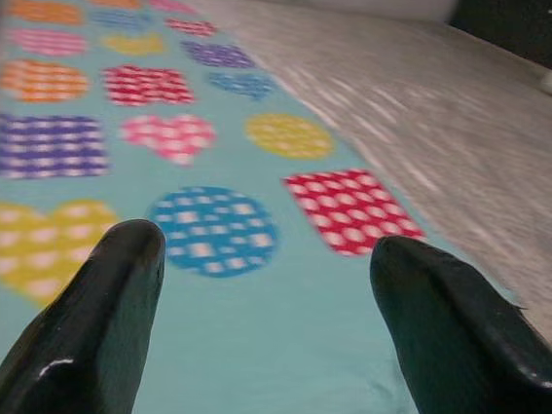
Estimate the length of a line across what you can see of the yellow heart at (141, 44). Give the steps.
Physical span ≈ 11.9 cm
Endpoints: (106, 45), (166, 44)
Apparent span = sqrt((166 - 106)^2 + (45 - 44)^2) = 60 px
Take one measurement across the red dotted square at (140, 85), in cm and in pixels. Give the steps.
Physical span ≈ 13.2 cm
Endpoints: (105, 85), (187, 85)
Apparent span = 187 - 105 = 82 px
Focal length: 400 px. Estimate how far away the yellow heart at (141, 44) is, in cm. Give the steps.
Depth = focal length * physical span / apparent span = 400 * 11.9 / 60 = 79.3 cm
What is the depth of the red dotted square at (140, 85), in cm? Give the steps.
Depth = focal length * physical span / apparent span = 400 * 13.2 / 82 = 64.4 cm
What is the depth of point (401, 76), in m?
0.960
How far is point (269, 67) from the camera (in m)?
0.826
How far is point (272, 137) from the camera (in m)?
0.580
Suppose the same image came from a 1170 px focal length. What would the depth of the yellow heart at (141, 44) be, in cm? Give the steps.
Depth = focal length * physical span / apparent span = 1170 * 11.9 / 60 = 232.1 cm
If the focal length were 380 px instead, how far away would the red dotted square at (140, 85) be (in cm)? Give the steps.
Depth = focal length * physical span / apparent span = 380 * 13.2 / 82 = 61.2 cm
